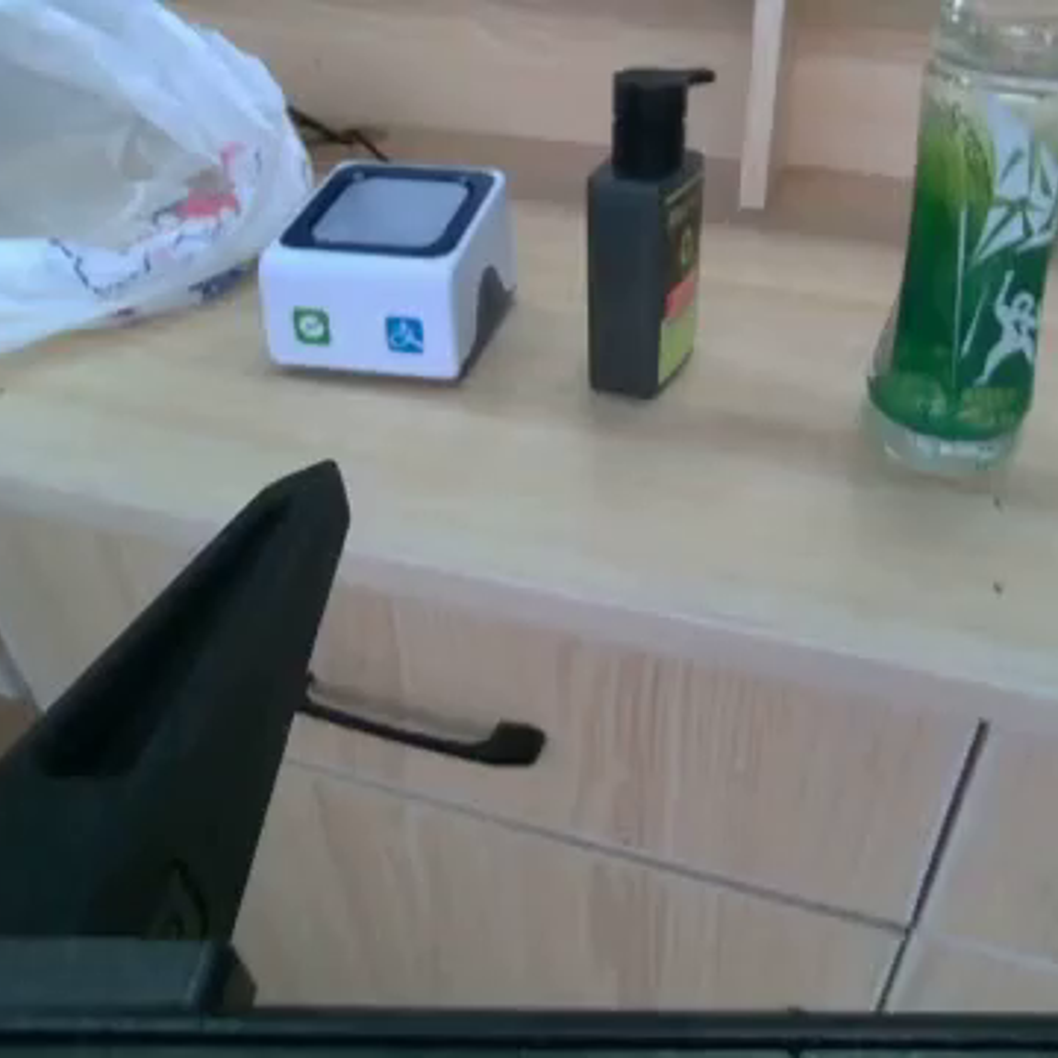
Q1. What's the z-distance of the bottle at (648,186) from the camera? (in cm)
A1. 39.1 centimetres

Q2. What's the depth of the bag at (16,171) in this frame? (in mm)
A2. 639 millimetres

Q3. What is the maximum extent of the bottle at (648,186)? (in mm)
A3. 139 millimetres

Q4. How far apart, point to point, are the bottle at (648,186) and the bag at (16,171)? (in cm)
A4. 50.3 centimetres

